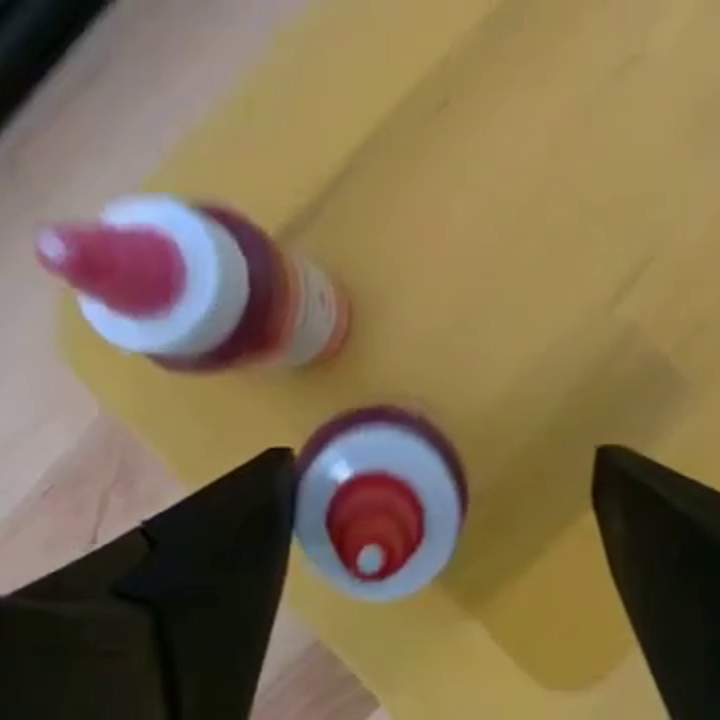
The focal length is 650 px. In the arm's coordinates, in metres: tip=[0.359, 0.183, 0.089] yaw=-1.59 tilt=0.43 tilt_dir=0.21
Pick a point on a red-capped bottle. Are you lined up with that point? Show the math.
Red-capped bottle: pixel (377, 503)
Where the gripper would land: (450, 479)
Offset right in the picture ≈ -0.011 m
Offset up in the picture ≈ -0.002 m
Picture right, in the arm's axes = (cos(yaw), sin(yaw)) = (cos(-1.59), sin(-1.59)) = (-0.019, -1.000)
Picture up, in the arm's axes = (-sin(yaw), cos(yaw)) = (1.000, -0.019)
Move = offset right * picture right + offset up * picture up = -0.011 * (-0.019, -1.000) + (-0.002) * (1.000, -0.019) = (-0.002, 0.011) m
Goal = tip + move = (0.359, 0.183) + (-0.002, 0.011) = (0.357, 0.194) m
Length of the move = sqrt((-0.002)^2 + 0.011^2) = 0.011 m
Lined up (within 0.02 m)? 0.011 < 0.02, so yes
